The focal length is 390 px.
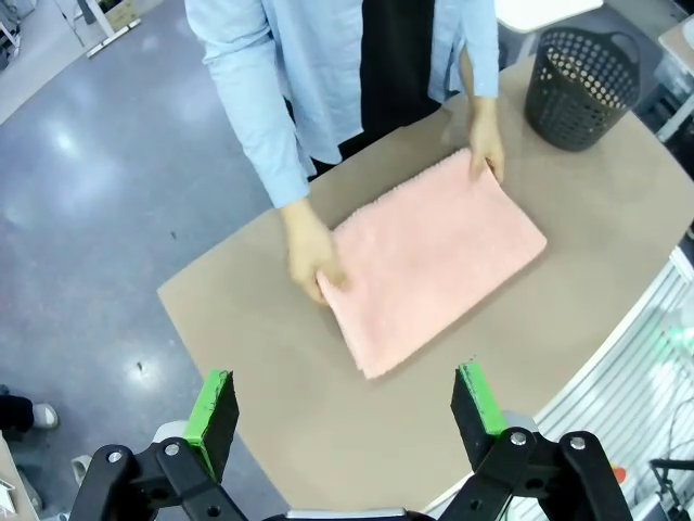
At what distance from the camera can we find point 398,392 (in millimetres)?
623

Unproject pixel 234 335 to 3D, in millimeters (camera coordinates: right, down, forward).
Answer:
(-193, 120, 662)

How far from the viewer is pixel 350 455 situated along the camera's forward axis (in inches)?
23.35

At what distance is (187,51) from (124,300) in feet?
5.14

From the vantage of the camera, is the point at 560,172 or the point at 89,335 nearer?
the point at 560,172

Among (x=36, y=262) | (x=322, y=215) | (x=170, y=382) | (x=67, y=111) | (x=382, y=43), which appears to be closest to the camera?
(x=382, y=43)

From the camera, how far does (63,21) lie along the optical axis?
1.95 metres

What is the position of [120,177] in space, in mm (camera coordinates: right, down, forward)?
(-1187, -474, 1810)

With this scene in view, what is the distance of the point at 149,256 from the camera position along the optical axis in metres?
1.67

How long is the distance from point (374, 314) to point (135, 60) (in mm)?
2506

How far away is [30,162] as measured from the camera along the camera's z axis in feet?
6.28

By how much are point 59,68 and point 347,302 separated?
315.7cm

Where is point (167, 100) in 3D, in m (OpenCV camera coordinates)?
(-1.013, -0.949, 1.945)

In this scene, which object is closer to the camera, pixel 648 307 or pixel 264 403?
pixel 264 403

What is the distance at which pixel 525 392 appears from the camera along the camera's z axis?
610 mm

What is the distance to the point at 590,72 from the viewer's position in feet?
2.31

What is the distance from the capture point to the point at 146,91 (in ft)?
6.51

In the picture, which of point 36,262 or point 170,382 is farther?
point 36,262

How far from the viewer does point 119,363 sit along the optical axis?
1.51 m

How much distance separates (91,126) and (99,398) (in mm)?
1591

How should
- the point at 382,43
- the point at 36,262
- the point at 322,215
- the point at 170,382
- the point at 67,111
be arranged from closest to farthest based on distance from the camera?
the point at 382,43 < the point at 322,215 < the point at 170,382 < the point at 36,262 < the point at 67,111

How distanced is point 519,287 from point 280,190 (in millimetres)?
454

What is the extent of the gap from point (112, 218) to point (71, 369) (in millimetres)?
777
